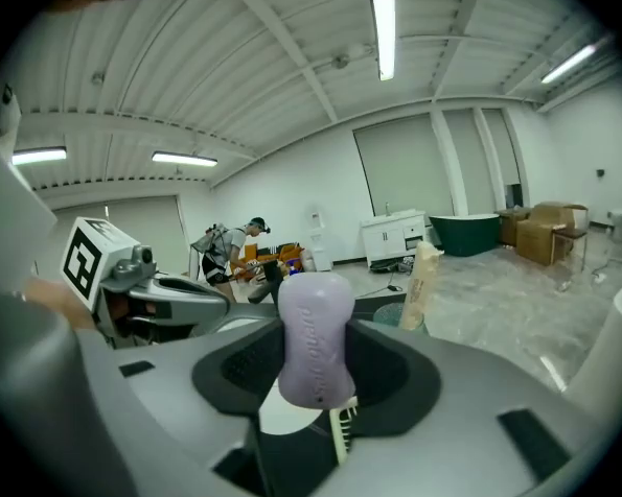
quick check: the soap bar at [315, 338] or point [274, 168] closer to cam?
the soap bar at [315, 338]
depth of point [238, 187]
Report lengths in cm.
347.7 centimetres
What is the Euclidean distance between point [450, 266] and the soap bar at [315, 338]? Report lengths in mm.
2432 millimetres
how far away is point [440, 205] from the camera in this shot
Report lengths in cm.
219.8 centimetres
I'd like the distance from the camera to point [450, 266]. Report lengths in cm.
167.9 centimetres
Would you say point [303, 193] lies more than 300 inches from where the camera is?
no
